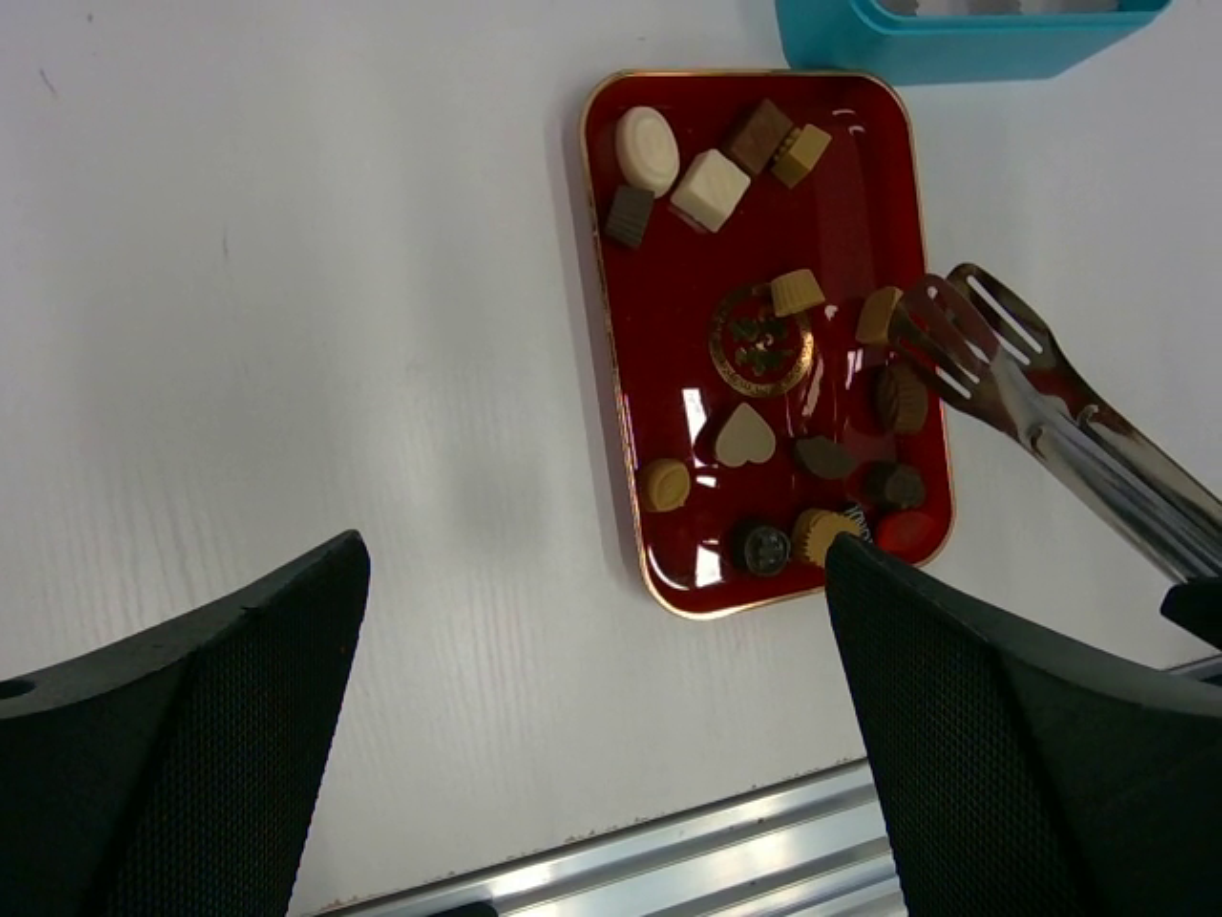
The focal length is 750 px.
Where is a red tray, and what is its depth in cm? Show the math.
Position in the image: (846, 224)
Opposite edges: (738, 72), (805, 591)
Span in pixels = sqrt((805 - 738)**2 + (591 - 72)**2) = 523 px
Physical span ~ 23.8 cm
Distance from the camera = focal length * physical span / span in pixels = 750 * 23.8 / 523 = 34.1 cm
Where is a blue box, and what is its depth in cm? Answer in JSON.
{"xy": [825, 33], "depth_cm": 33.3}
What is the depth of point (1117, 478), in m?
0.272
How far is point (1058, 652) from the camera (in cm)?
8.8
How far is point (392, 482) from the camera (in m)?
0.307
